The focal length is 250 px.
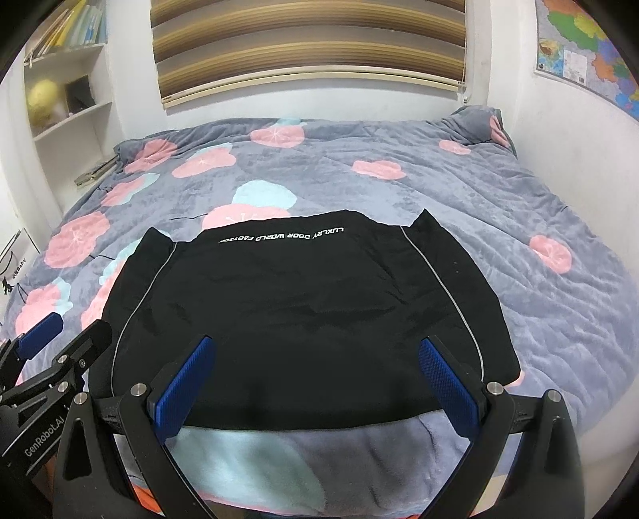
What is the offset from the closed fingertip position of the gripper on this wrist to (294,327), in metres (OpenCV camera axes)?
(-0.022, 0.021, 0.093)

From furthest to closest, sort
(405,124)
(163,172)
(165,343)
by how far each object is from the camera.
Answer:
(405,124) > (163,172) > (165,343)

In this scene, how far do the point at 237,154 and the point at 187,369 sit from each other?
0.826 metres

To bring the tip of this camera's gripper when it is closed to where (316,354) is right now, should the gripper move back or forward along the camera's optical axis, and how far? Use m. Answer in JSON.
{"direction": "forward", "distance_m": 0.074}

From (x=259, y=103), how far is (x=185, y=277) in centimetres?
93.8

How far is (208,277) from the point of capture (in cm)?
27.2

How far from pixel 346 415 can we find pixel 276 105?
43.33 inches

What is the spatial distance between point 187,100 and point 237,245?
96.8cm

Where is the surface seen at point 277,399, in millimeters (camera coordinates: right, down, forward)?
(-35, 115, 188)

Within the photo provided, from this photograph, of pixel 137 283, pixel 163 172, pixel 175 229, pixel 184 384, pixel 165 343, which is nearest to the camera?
pixel 184 384

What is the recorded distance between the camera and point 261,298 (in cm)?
24.9

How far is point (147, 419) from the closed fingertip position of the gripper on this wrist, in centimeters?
9.6

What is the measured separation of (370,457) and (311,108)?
1.139m

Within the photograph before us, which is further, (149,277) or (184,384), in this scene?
(149,277)

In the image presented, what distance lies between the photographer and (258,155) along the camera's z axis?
73.8 centimetres

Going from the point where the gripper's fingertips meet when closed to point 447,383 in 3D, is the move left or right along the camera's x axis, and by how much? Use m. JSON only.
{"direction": "right", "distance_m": 0.050}

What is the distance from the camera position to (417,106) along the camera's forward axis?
2.908ft

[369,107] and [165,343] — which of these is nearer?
[165,343]

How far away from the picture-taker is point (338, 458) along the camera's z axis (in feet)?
0.596

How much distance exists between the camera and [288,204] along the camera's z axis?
54.0 cm

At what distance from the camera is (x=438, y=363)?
0.089 m

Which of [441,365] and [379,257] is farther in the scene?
[379,257]

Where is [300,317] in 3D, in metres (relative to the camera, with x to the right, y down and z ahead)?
(-0.016, 0.050, 0.231)

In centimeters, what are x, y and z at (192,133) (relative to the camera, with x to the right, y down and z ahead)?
(-55.6, -58.6, 87.1)

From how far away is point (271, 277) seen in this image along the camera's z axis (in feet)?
0.882

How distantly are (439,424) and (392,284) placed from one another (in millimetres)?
169

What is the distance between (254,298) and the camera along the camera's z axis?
24.8 centimetres
